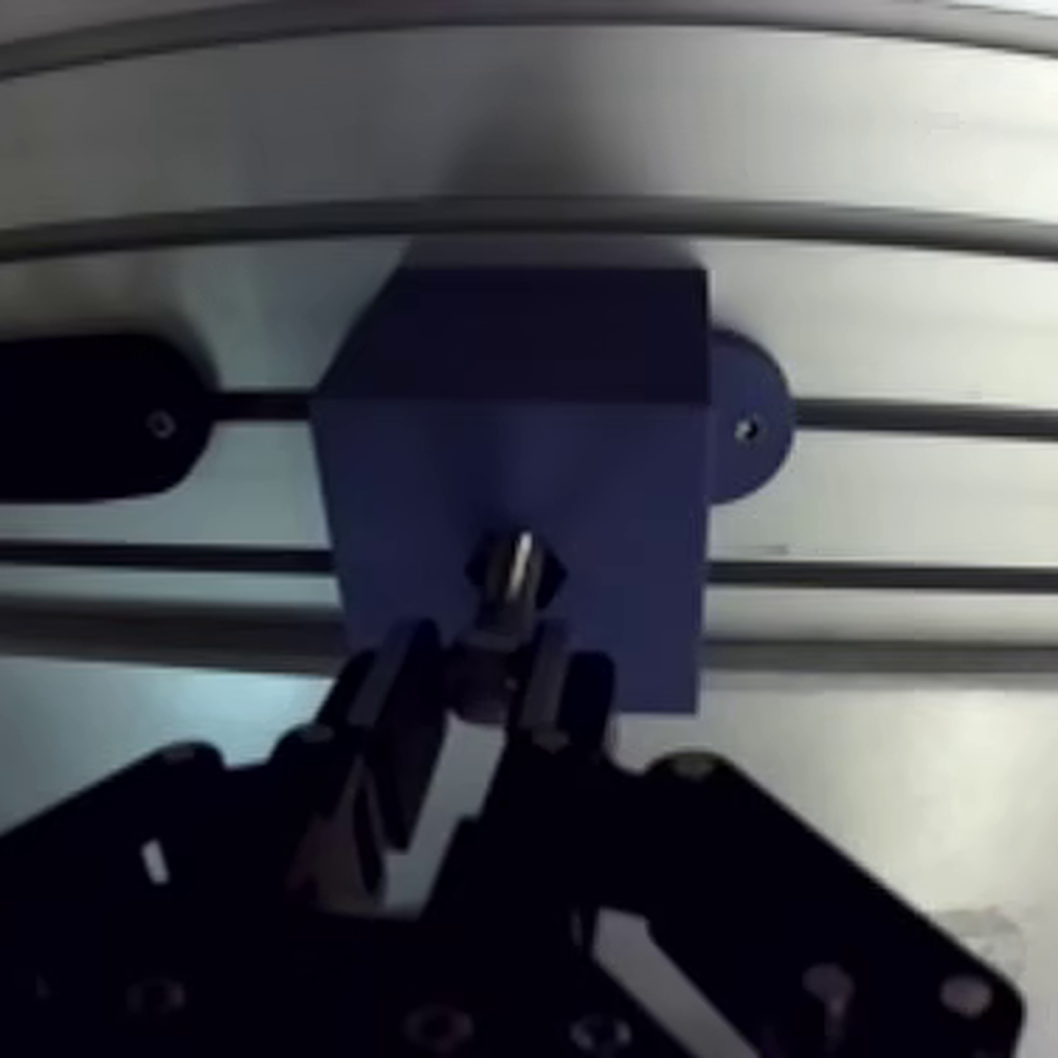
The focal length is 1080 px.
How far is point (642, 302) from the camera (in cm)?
22.6
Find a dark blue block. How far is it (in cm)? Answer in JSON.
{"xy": [507, 420], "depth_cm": 19.1}
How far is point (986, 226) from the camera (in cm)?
24.4
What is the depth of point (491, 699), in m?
0.174
